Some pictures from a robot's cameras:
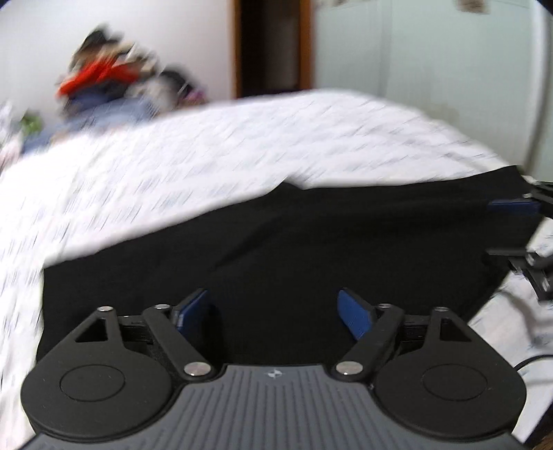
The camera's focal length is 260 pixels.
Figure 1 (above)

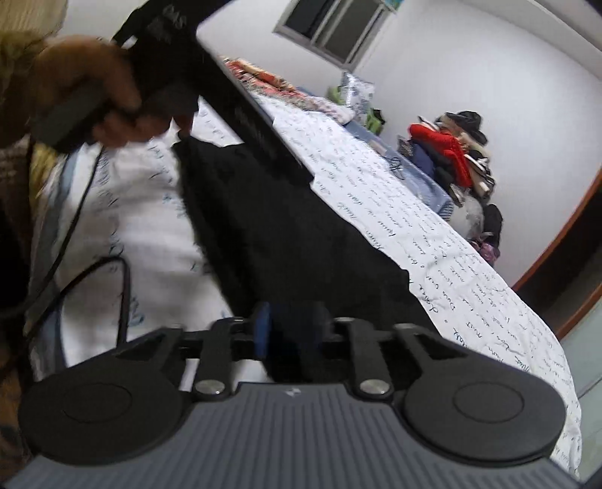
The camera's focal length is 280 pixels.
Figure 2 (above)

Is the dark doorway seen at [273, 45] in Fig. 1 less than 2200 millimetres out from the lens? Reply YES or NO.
NO
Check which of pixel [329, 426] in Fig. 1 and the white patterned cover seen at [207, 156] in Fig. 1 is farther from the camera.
The white patterned cover seen at [207, 156] in Fig. 1
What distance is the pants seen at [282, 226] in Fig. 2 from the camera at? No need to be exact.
About 304 millimetres
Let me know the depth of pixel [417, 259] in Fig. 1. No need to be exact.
About 184 millimetres
